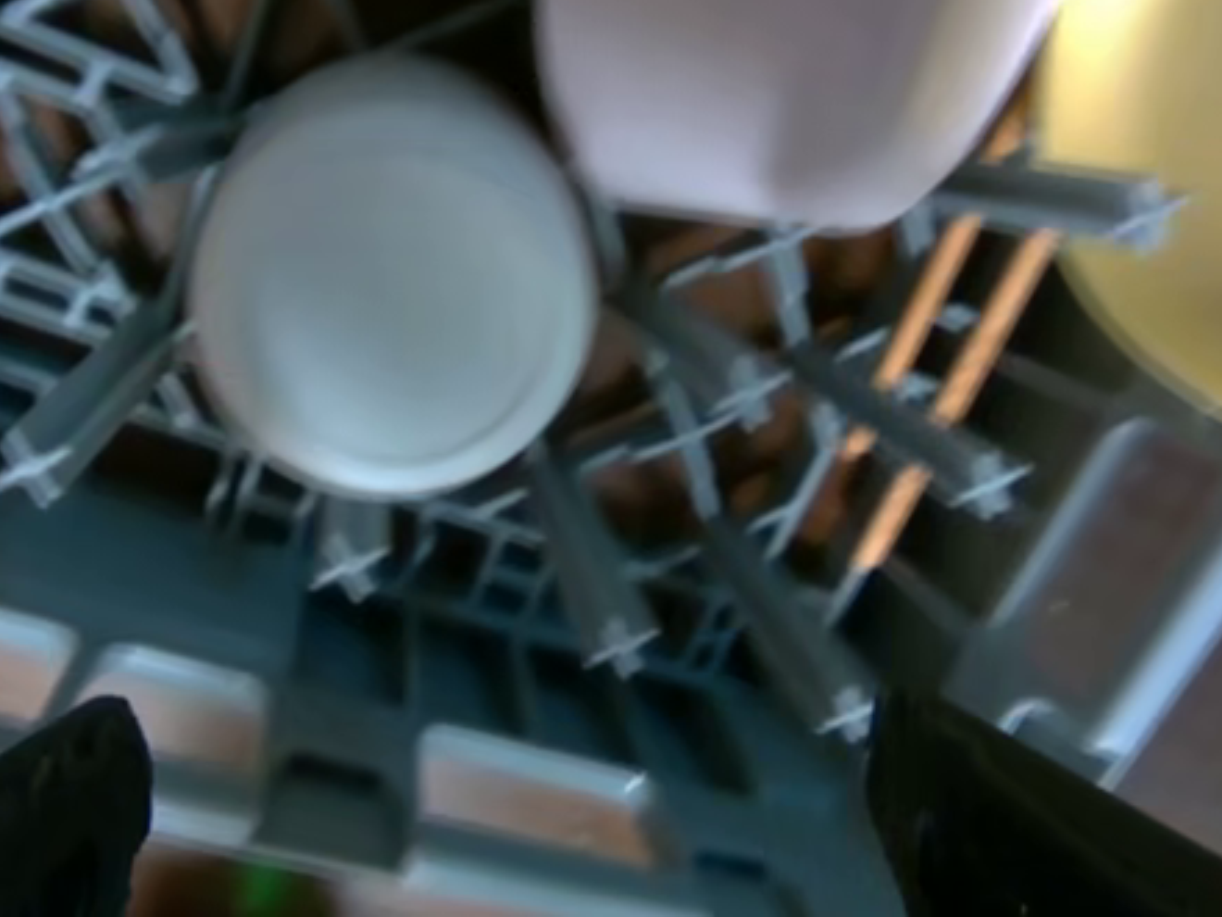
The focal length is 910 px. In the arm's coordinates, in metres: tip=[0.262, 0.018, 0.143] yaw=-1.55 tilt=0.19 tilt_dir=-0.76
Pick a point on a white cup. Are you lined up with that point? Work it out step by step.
White cup: pixel (395, 276)
Going straight down, the gripper lands at: (421, 372)
Error right in the image ≈ -0.008 m
Error up in the image ≈ 0.042 m
Image right, in the arm's axes = (cos(yaw), sin(yaw)) = (cos(-1.55), sin(-1.55)) = (0.021, -1.000)
Image up, in the arm's axes = (-sin(yaw), cos(yaw)) = (1.000, 0.021)
Move = error right × image right + error up × image up = -0.008 × (0.021, -1.000) + 0.042 × (1.000, 0.021) = (0.042, 0.009) m
Target = tip + move = (0.262, 0.018) + (0.042, 0.009) = (0.304, 0.027) m
Distance to move = √(0.042² + 0.009²) = 0.043 m
Lined up (within 0.02 m)? 0.043 ≥ 0.02, so no
